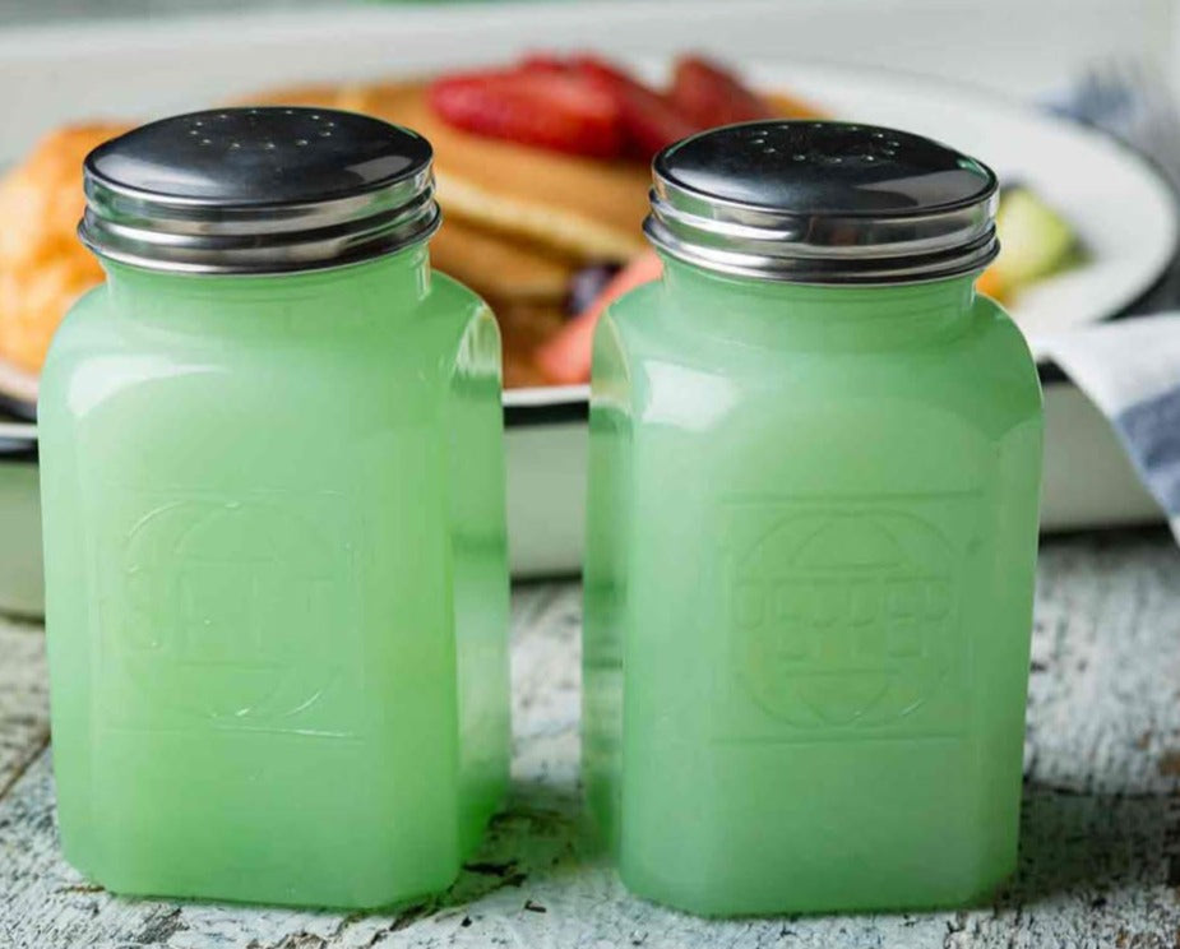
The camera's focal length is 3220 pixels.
1. I'm about to grab the jadeite glass shaker at [276, 523]. How wide is it? Round it.
7 centimeters
2. Between the two, the jadeite glass shaker at [276, 523] and the chrome lid at [259, 191], which is the larger?
The jadeite glass shaker
3. What depth would a depth sensor at the camera report for the chrome lid at [259, 191]? Round it.
45 centimeters
